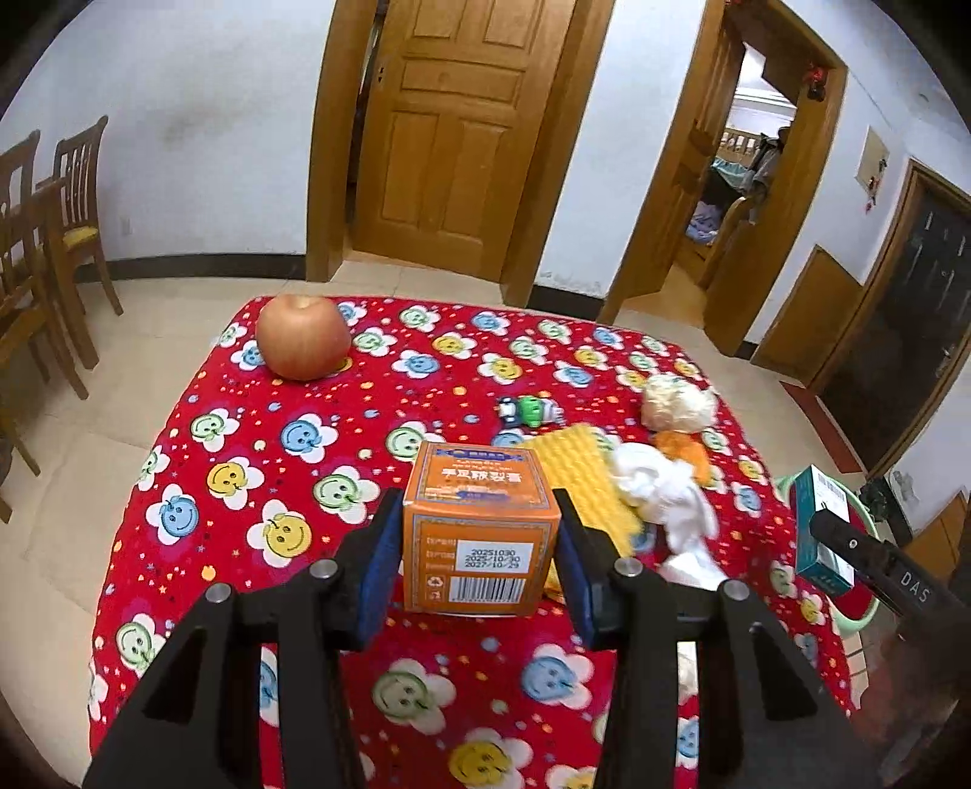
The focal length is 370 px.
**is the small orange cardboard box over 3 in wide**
no

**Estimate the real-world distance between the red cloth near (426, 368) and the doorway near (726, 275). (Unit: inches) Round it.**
I get 91 in.

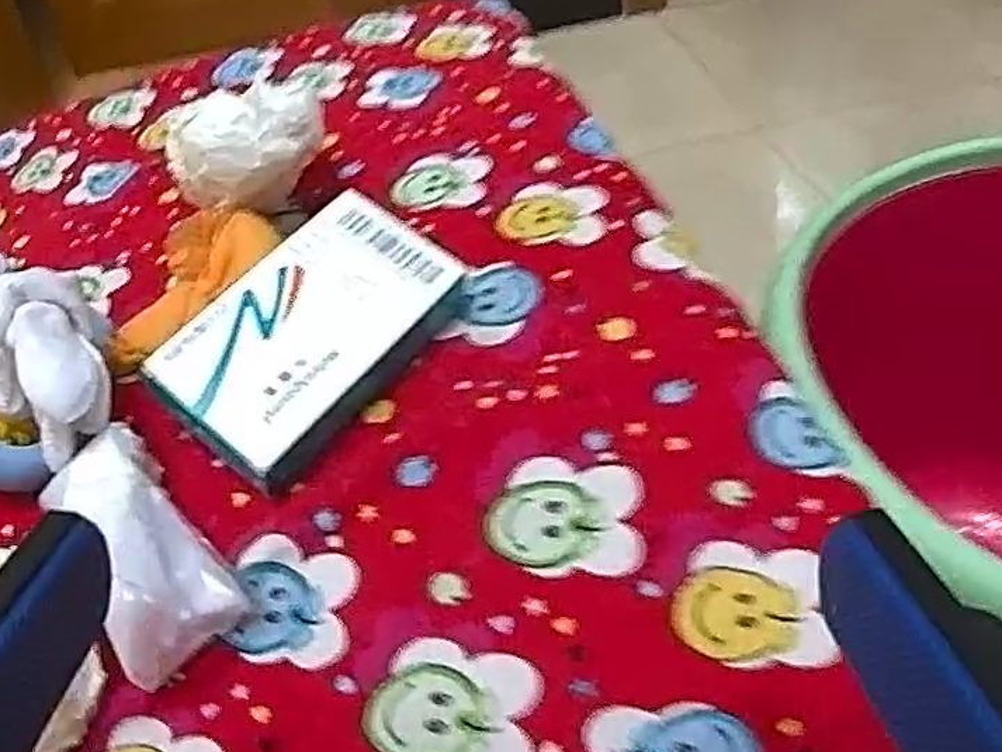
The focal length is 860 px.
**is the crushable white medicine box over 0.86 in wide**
yes

